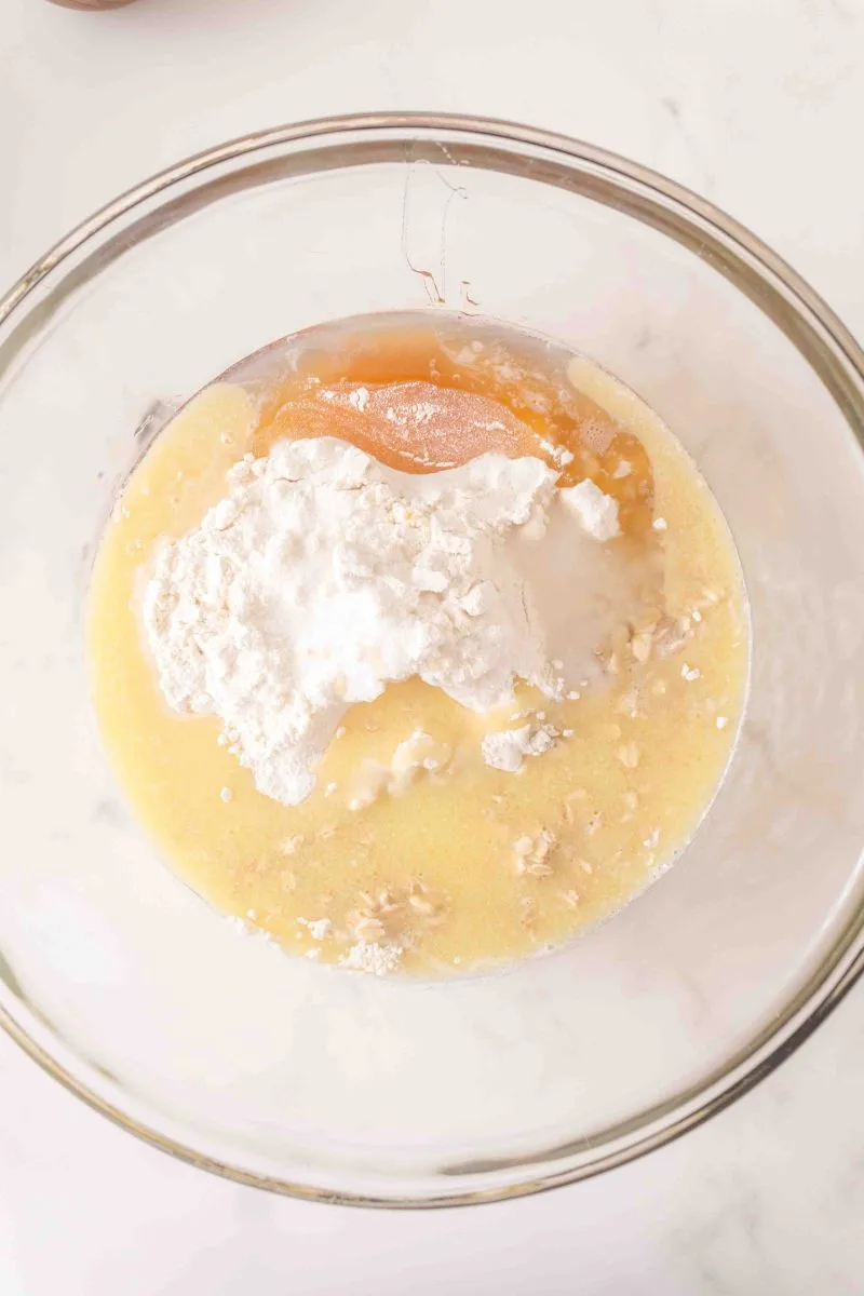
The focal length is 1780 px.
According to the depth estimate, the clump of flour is 37.3 cm from the camera.
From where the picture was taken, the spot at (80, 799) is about 43.8 cm away.
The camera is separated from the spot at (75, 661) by 43.8 cm.
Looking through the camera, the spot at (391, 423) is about 41.7 cm away.
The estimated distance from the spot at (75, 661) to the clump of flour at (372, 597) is 10.0 cm.
